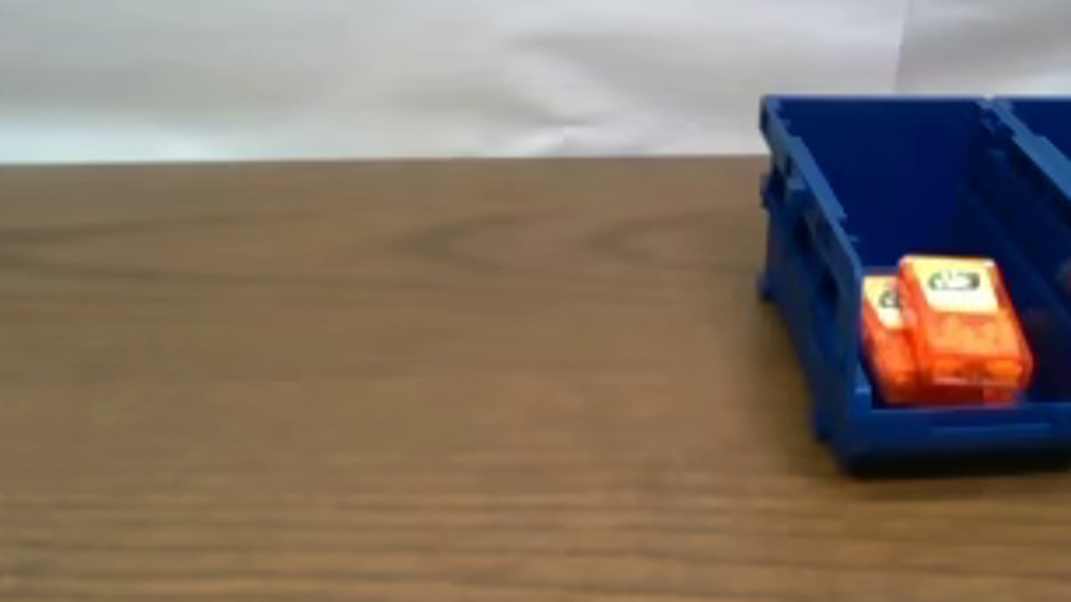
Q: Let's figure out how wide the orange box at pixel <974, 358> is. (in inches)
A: About 1.5in across.
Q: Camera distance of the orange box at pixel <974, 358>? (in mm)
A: The orange box at pixel <974, 358> sits about 381mm away.
